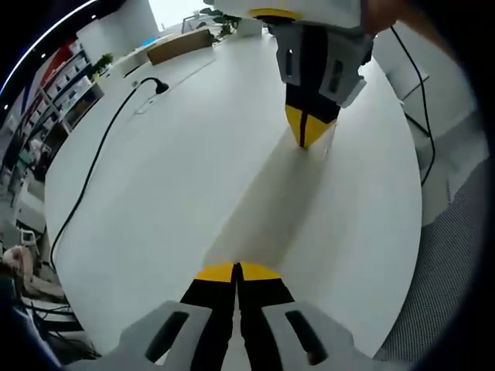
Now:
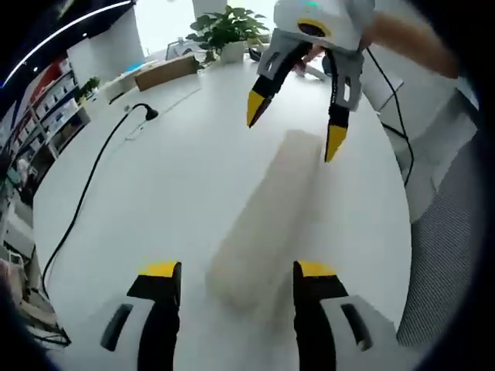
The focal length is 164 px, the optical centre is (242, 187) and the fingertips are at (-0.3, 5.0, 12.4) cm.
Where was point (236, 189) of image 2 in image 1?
[240, 174]
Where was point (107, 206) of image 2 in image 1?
[113, 183]
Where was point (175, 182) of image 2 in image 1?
[180, 159]
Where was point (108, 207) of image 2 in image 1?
[114, 184]
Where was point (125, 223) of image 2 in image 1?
[129, 202]
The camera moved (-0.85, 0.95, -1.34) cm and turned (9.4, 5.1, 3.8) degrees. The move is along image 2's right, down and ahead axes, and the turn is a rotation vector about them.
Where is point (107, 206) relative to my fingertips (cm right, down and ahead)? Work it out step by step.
Match in image 1: (113, 183)
Lens distortion: too large to triangulate
Depth by eye ≈ 20.5 cm
Right of the camera ≈ -22.7 cm
Down from the camera ≈ 3.2 cm
From the fingertips = (right, down, depth) - fingertips = (-22.7, 3.2, 20.5) - (-0.3, 5.0, 12.4) = (-22.4, -1.8, 8.1) cm
Is that point where the fingertips would close? no
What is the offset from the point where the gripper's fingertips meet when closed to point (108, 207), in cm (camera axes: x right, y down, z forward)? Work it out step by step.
Match in image 1: (114, 184)
Lens distortion: too large to triangulate
Depth by eye ≈ 20.4 cm
Right of the camera ≈ -22.4 cm
Down from the camera ≈ 3.3 cm
From the fingertips = (right, down, depth) - fingertips = (-22.4, 3.3, 20.4) - (-0.3, 5.0, 12.4) = (-22.1, -1.7, 8.0) cm
Is that point where the fingertips would close? no
